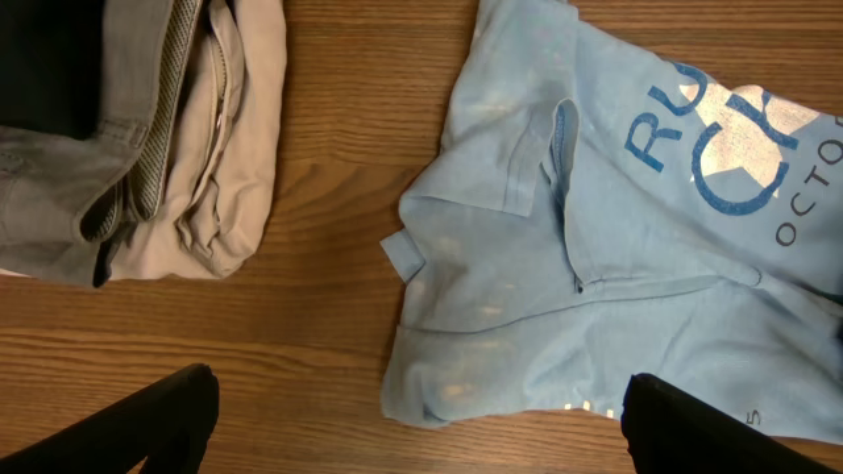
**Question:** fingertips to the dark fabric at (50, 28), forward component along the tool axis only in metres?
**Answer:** 0.116 metres

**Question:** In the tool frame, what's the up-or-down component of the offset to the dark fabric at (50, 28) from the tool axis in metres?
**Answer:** up by 0.073 metres

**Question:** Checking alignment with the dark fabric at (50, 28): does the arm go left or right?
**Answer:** left

